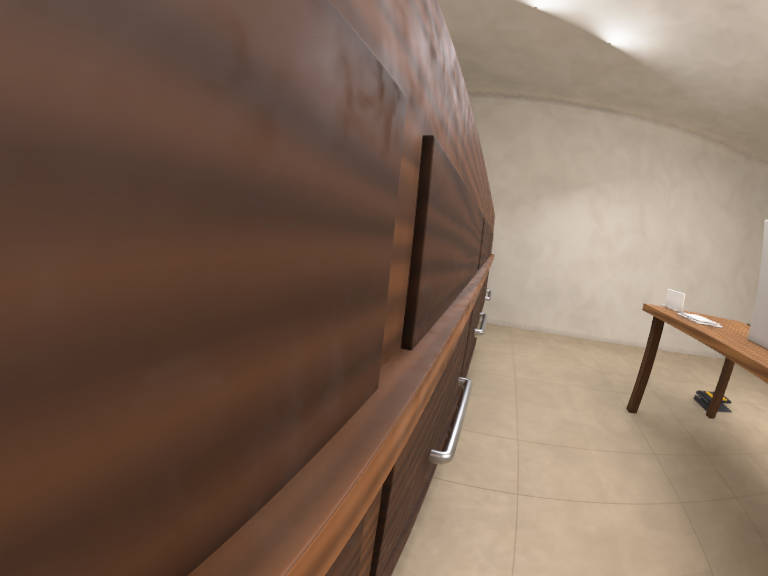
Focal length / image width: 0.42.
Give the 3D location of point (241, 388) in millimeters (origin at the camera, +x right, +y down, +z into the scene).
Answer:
(-41, 29, 85)

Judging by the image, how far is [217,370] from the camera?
0.248 feet

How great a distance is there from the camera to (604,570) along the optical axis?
2.097 ft

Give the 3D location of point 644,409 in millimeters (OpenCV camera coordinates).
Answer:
(1951, 910, 1765)

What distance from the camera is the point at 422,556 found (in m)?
0.824

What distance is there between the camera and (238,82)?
0.209 feet

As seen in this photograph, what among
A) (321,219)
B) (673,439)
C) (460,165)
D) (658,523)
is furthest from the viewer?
(673,439)

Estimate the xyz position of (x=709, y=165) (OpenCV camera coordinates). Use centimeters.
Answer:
(439.0, -165.2, 256.9)

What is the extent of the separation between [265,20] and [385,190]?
11.2 cm

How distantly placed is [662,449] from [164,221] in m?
2.324

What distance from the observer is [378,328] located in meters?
0.192

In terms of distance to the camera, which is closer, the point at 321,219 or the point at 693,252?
the point at 321,219

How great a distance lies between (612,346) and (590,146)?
2506mm

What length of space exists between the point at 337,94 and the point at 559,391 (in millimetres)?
2578

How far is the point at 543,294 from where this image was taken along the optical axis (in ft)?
12.184

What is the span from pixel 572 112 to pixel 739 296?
3572 mm

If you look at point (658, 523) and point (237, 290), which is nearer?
point (237, 290)

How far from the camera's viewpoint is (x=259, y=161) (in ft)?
0.258

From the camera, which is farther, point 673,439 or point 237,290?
point 673,439

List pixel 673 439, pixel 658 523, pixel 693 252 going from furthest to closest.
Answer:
pixel 693 252
pixel 673 439
pixel 658 523

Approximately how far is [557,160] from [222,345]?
4301 mm

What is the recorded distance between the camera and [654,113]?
2.622 m

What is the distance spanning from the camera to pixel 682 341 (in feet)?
9.968
